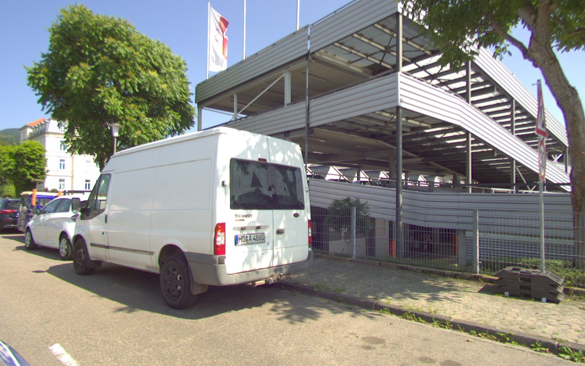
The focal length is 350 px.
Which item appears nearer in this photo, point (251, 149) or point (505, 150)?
point (251, 149)

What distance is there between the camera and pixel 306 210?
17.8 feet

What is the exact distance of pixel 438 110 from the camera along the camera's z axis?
13011mm

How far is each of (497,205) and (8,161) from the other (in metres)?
33.1

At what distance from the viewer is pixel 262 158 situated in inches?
189

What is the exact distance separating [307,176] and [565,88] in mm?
4949

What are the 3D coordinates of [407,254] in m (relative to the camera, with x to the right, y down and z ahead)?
(7.97, 4.83, 24.19)

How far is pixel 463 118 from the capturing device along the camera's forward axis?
1422cm

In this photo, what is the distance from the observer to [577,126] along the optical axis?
6293 millimetres

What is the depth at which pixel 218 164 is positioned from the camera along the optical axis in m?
4.33

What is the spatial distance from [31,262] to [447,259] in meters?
23.0

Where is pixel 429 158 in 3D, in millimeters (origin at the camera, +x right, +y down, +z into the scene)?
(7446, -1291, 19127)

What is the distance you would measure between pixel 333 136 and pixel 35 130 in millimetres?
82139

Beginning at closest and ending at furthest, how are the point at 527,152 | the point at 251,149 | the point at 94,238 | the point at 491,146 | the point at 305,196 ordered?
1. the point at 251,149
2. the point at 305,196
3. the point at 94,238
4. the point at 491,146
5. the point at 527,152

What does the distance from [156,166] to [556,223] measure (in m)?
9.61

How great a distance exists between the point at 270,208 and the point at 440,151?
1595cm

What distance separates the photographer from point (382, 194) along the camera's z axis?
12.2 m

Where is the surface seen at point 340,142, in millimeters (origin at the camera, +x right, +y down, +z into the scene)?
(2590, -2082, 18895)

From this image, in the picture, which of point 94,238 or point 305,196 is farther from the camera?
point 94,238

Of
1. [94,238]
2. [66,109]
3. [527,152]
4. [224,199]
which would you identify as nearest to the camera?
[224,199]

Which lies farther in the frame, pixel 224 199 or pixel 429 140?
pixel 429 140

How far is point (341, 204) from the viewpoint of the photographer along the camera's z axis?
8.61 m

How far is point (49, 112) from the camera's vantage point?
20997 mm
